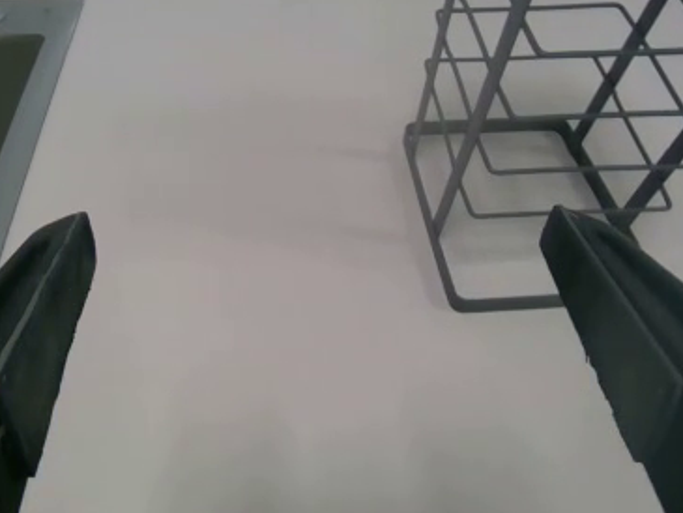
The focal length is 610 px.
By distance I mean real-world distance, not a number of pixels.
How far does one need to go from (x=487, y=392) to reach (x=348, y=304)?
86 millimetres

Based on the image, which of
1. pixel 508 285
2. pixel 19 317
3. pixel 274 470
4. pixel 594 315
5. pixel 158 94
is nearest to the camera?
pixel 19 317

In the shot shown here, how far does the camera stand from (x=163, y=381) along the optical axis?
0.995 ft

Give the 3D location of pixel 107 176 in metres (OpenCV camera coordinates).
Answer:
(-0.157, -0.054, 0.394)

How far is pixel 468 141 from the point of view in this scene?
0.311 meters

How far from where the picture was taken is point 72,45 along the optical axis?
49.4cm

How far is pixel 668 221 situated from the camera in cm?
40.7

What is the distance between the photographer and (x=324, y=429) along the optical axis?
0.295 m

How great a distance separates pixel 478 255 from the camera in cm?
37.2

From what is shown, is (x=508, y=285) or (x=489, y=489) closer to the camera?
(x=489, y=489)

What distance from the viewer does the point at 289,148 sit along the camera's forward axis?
426mm

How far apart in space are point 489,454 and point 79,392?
0.668 ft

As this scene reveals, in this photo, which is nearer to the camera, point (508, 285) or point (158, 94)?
point (508, 285)

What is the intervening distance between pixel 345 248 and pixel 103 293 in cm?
14.4

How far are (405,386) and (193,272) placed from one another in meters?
0.136

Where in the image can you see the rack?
[579,120]

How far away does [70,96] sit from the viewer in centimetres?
44.9

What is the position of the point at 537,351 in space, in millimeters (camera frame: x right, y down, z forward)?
(103, 50, 335)
